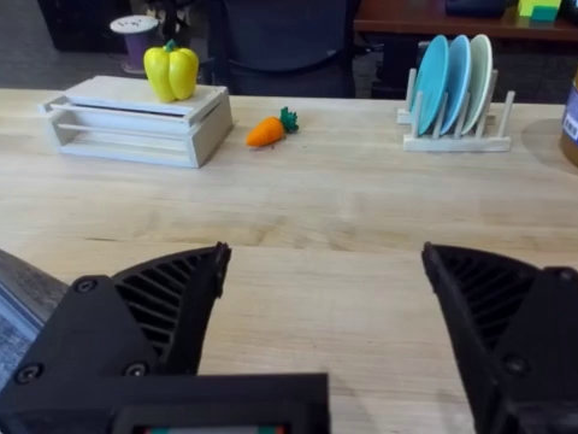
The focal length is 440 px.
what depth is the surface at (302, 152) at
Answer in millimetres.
528 mm
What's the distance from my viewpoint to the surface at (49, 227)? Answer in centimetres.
44.9 cm
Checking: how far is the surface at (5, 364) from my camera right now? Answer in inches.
10.2 in
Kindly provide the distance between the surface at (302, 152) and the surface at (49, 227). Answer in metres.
0.276 m
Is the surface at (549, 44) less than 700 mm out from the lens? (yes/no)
no
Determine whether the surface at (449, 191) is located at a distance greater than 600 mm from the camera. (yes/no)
no
